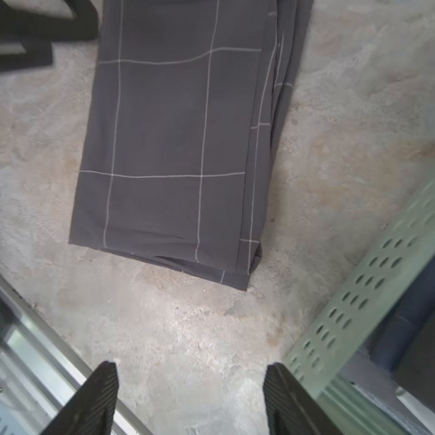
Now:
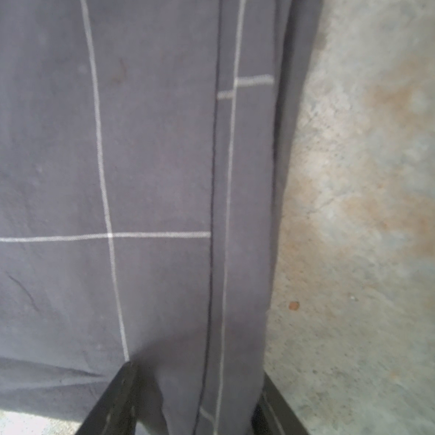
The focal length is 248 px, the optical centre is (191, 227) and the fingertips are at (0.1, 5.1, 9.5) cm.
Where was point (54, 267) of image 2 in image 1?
[173, 187]
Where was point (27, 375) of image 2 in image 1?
[152, 237]
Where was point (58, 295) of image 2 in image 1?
[171, 200]
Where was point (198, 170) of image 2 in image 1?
[242, 151]
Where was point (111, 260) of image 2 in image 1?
[200, 186]
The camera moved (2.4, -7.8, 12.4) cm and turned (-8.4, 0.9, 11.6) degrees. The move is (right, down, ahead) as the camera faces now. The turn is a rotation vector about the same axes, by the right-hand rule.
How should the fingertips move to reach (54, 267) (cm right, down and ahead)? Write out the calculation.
Match in image 1: (173, 187)
Lens distortion: small
With the camera's turn undone = (173, 187) rotated by (8.4, -0.9, -11.6) degrees = (157, 154)
Disparity in y = 154 - 267 = -113 px
Pixels from centre = 154 - 227 = -73 px
Depth = (focal length * move down - pixels from centre * move ahead) / disparity = (248 * (-7.8) - (-73) * 12.4) / (-113) = (-1934.4 - (-905.2)) / (-113) = -1029.2 / (-113) = 9.1 cm
Right of the camera = (x - centre x) * depth / focal length = (54 - 191) * 9.1 / 248 = -5.0 cm
Down from the camera = (y - centre y) * depth / focal length = (267 - 227) * 9.1 / 248 = 1.5 cm
Offset = (right, down, depth) - fingertips = (-5.0, 1.5, 9.1) - (0.1, 5.1, 9.5) = (-5.1, -3.6, -0.4) cm
Between the fingers? no
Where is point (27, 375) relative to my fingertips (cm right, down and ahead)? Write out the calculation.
Match in image 1: (152, 237)
Lens distortion: small
With the camera's turn undone = (152, 237) rotated by (8.4, -0.9, -11.6) degrees = (147, 209)
Disparity in y = 209 - 375 = -166 px
Pixels from centre = 209 - 227 = -18 px
Depth = (focal length * move down - pixels from centre * move ahead) / disparity = (248 * (-7.8) - (-18) * 12.4) / (-166) = (-1934.4 - (-223.2)) / (-166) = -1711.2 / (-166) = 10.3 cm
Right of the camera: about -6.8 cm
Down from the camera: about 5.7 cm
Offset = (right, down, depth) - fingertips = (-6.8, 5.7, 10.3) - (0.1, 5.1, 9.5) = (-6.9, 0.6, 0.8) cm
Between the fingers? no
